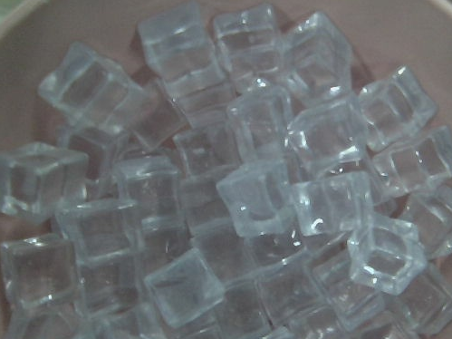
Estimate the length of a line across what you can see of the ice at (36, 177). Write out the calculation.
Real span ≈ 2.8 cm
Edges: (36, 142), (36, 223)
Span in pixels = 223 − 142 = 81 px
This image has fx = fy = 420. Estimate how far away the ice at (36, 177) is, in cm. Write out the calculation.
Distance from the camera = focal length × real span ÷ span in pixels = 420 × 2.8 ÷ 81 = 14.5 cm
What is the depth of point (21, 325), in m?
0.145
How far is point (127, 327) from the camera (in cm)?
15.3
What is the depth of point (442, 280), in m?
0.176
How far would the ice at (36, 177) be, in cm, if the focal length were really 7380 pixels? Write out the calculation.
Distance from the camera = focal length × real span ÷ span in pixels = 7380 × 2.8 ÷ 81 = 255.1 cm
